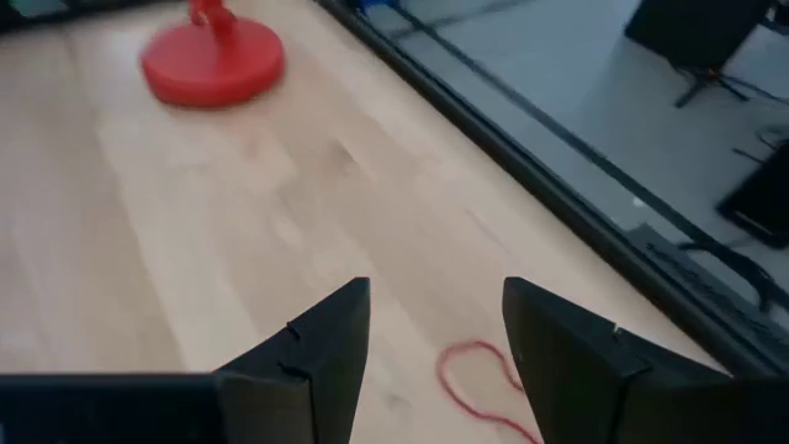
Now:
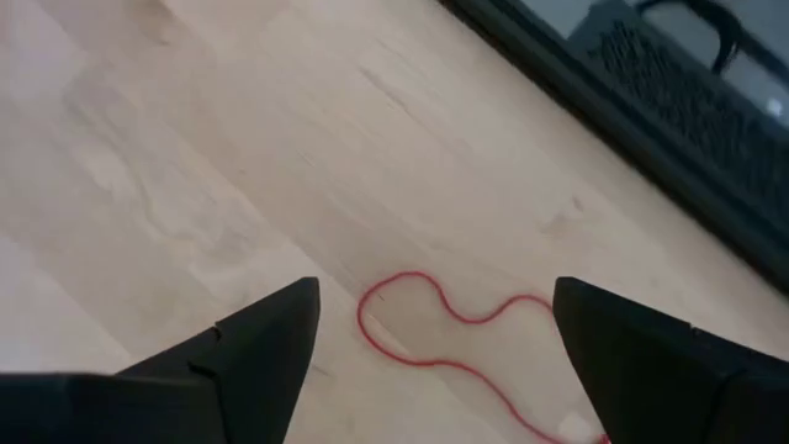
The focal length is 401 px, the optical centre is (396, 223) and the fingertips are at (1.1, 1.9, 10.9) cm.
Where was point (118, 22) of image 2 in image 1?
[321, 159]
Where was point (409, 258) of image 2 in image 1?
[482, 332]
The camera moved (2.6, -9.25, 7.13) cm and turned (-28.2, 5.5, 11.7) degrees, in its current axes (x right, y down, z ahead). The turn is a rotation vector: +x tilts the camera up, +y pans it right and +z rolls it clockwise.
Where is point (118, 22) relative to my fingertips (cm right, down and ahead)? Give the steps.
In image 1: (321, 159)
Lens distortion: small
With the camera's turn undone = (321, 159) rotated by (28.2, -5.5, -11.7) degrees = (219, -58)
Parallax in x = 219 - 118 = 101 px
Pixels from centre = 219 - 396 = -177 px
Depth = (focal length × move right - pixels from centre × move ahead) / parallax = (401 × 2.6 - (-177) × 7.13) / 101 = (1042.6 - (-1262.01)) / 101 = 2304.61 / 101 = 22.8 cm
Right of the camera ≈ -16.0 cm
Down from the camera ≈ -11.6 cm
From the fingertips = (right, down, depth) - fingertips = (-16.0, -11.6, 22.8) - (1.1, 1.9, 10.9) = (-17.1, -13.5, 11.9) cm
Between the fingers? no
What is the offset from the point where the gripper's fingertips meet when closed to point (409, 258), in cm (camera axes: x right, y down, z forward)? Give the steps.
In image 1: (482, 332)
Lens distortion: small
With the camera's turn undone = (482, 332) rotated by (28.2, -5.5, -11.7) degrees = (441, 116)
Parallax in y = 116 - 258 = -142 px
Pixels from centre = 116 - 223 = -107 px
Depth = (focal length × move down - pixels from centre × move ahead) / parallax = (401 × (-9.25) - (-107) × 7.13) / (-142) = (-3709.25 - (-762.91)) / (-142) = -2946.34 / (-142) = 20.7 cm
Right of the camera = (x - centre x) × depth / focal length = (409 - 396) × 20.7 / 401 = 0.7 cm
Down from the camera = (y - centre y) × depth / focal length = (258 - 223) × 20.7 / 401 = 1.8 cm
From the fingertips = (right, down, depth) - fingertips = (0.7, 1.8, 20.7) - (1.1, 1.9, 10.9) = (-0.4, -0.1, 9.8) cm
Between the fingers? no
